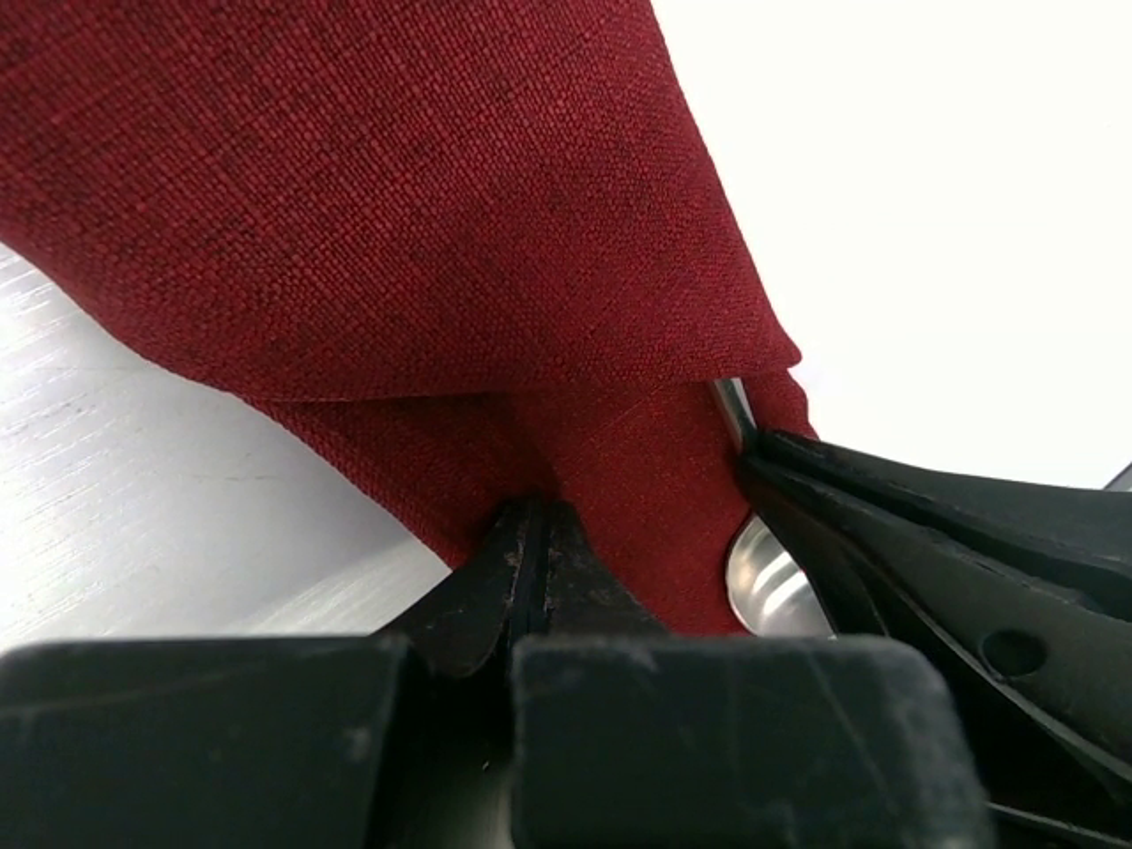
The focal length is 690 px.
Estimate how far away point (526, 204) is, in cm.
10.0
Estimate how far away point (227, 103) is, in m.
0.08
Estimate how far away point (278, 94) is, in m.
0.08
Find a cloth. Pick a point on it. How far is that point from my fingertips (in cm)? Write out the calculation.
Where the fingertips would meet: at (543, 510), depth ≈ 14.9 cm
Cloth: at (430, 229), depth ≈ 9.3 cm
Ahead = object depth − fingertip depth = 9.3 − 14.9 = -5.6 cm
Right of the fingertips ≈ -1.3 cm
Down from the fingertips ≈ -4.4 cm
Distance = √(ahead² + right² + down²) = √((-5.6)² + (-1.3)² + (-4.4)²) = 7.2 cm
